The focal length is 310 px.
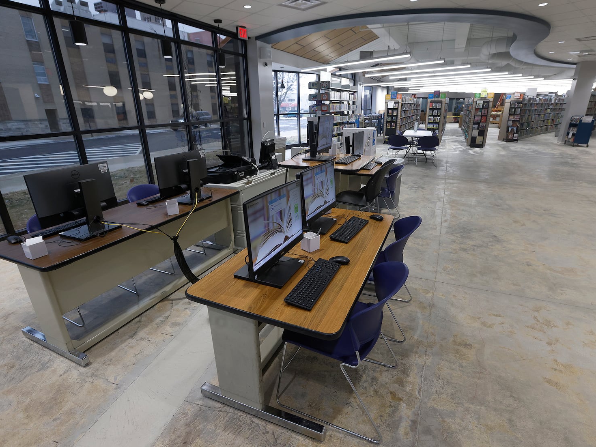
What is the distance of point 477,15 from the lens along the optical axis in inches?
231

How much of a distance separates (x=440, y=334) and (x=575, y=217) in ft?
14.2

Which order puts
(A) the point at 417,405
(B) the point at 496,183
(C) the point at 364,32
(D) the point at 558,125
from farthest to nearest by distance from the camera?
(D) the point at 558,125 > (C) the point at 364,32 > (B) the point at 496,183 > (A) the point at 417,405

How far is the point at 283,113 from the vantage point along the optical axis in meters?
11.8

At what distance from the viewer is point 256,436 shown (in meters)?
1.77

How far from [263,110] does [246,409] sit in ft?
25.6

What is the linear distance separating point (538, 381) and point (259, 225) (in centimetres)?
216

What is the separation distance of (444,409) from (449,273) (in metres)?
1.84

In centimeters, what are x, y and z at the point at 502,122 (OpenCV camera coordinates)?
(985, -487, 1505)

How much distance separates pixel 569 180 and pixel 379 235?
25.8 feet

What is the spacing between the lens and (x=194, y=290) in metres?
1.75

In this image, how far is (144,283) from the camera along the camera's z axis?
11.0ft

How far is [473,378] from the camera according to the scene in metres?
2.14

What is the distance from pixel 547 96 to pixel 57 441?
77.6ft

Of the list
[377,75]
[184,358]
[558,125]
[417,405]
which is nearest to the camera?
[417,405]

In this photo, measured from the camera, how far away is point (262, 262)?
1.78 m

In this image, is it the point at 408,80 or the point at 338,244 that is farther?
the point at 408,80

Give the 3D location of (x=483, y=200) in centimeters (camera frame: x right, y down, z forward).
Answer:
(355, -43, 597)

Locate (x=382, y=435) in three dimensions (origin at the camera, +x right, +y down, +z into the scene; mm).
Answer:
(478, 1201, 1770)

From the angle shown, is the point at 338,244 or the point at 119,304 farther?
the point at 119,304

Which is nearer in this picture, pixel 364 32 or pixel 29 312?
pixel 29 312

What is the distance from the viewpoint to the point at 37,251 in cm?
218

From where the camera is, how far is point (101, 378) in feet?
7.24
